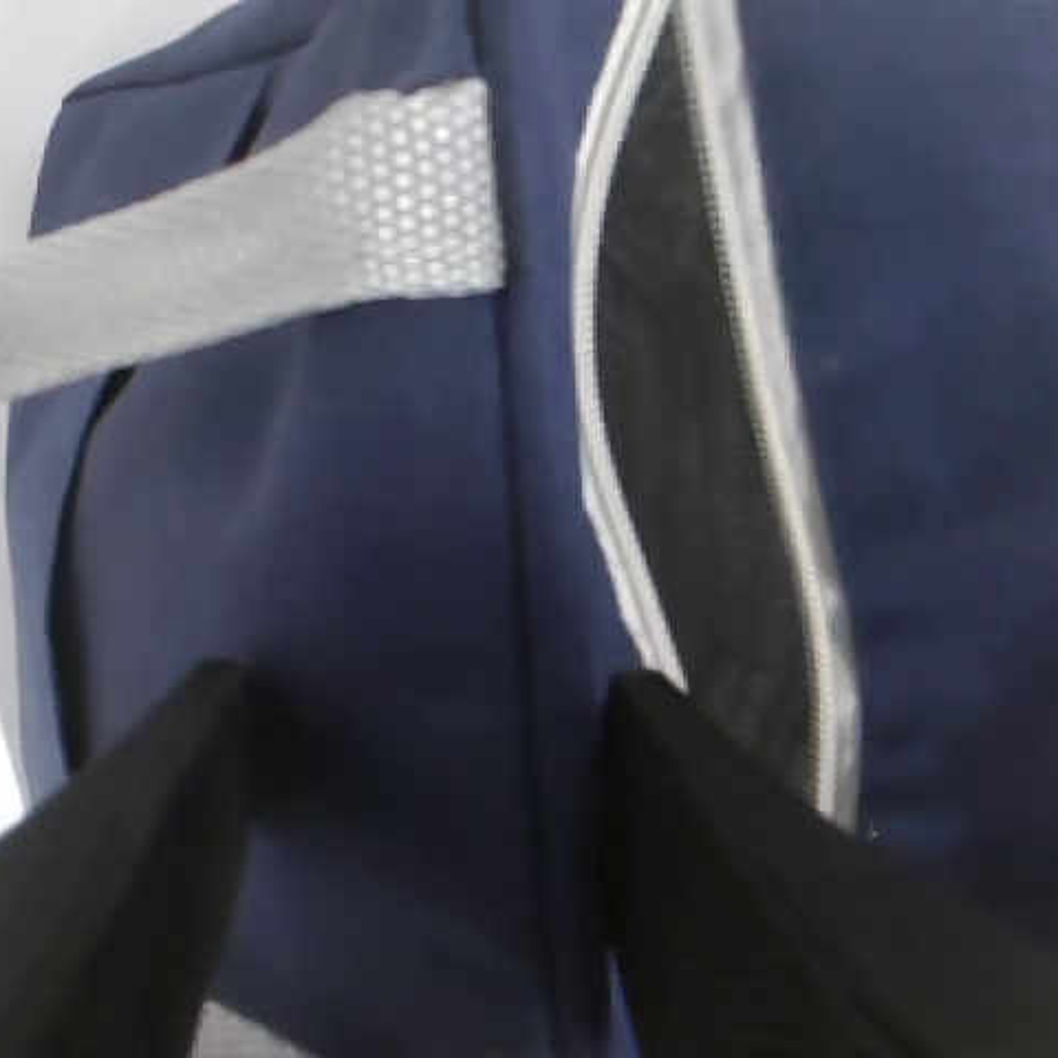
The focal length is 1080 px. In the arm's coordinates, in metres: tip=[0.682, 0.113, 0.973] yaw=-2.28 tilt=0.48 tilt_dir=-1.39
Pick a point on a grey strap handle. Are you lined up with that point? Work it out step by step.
Grey strap handle: at (373, 208)
Where the gripper would land: (439, 813)
Error right in the picture ≈ -0.012 m
Error up in the picture ≈ 0.061 m
Picture right, in the arm's axes = (cos(yaw), sin(yaw)) = (cos(-2.28), sin(-2.28)) = (-0.651, -0.759)
Picture up, in the arm's axes = (-sin(yaw), cos(yaw)) = (0.759, -0.651)
Move = error right × picture right + error up × picture up = -0.012 × (-0.651, -0.759) + 0.061 × (0.759, -0.651) = (0.054, -0.031) m
Target = tip + move = (0.682, 0.113) + (0.054, -0.031) = (0.736, 0.082) m
Distance to move = √(0.054² + (-0.031)²) = 0.062 m
Lined up (within 0.02 m)? 0.062 ≥ 0.02, so no
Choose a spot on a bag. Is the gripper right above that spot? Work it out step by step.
Bag: at (499, 450)
Where the gripper would land: (439, 813)
Error right in the picture ≈ -0.001 m
Error up in the picture ≈ 0.038 m
Picture right, in the arm's axes = (cos(yaw), sin(yaw)) = (cos(-2.28), sin(-2.28)) = (-0.651, -0.759)
Picture up, in the arm's axes = (-sin(yaw), cos(yaw)) = (0.759, -0.651)
Move = error right × picture right + error up × picture up = -0.001 × (-0.651, -0.759) + 0.038 × (0.759, -0.651) = (0.029, -0.024) m
Target = tip + move = (0.682, 0.113) + (0.029, -0.024) = (0.711, 0.089) m
Distance to move = √(0.029² + (-0.024)²) = 0.038 m
Lined up (within 0.02 m)? 0.038 ≥ 0.02, so no
